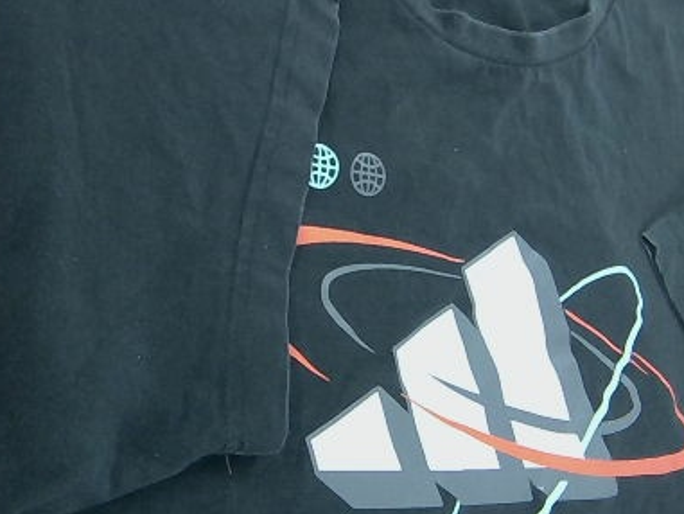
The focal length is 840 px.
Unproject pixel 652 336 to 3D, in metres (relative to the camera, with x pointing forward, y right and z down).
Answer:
(0.422, 0.150, 0.038)

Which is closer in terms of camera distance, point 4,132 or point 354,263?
point 4,132

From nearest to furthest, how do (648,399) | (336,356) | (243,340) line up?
(243,340)
(336,356)
(648,399)

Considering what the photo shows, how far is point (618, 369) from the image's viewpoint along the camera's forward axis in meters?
0.403

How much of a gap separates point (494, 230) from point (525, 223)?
0.019 metres

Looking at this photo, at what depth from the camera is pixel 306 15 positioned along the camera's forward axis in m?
0.320

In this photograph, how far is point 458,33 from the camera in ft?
1.197

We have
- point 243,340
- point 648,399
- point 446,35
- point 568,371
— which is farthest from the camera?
point 648,399

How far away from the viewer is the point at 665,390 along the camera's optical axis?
16.61 inches

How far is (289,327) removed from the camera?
1.001 ft

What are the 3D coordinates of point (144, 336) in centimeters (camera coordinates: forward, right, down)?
(26.8, -6.4, 2.6)

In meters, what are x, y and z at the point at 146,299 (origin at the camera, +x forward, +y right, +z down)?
(0.271, -0.064, 0.014)

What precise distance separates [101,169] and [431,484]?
176 millimetres

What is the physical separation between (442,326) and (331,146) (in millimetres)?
86

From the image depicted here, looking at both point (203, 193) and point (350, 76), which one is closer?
point (203, 193)

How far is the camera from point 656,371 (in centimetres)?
42.0

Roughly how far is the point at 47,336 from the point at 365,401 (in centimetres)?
12.6

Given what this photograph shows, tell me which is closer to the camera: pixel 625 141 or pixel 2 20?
pixel 2 20

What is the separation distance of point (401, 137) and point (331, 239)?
0.057m

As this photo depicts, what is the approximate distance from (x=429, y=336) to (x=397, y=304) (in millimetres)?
20

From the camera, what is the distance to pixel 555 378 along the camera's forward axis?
0.380 m

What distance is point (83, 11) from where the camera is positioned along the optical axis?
26.5 cm

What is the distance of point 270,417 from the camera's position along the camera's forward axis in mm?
285
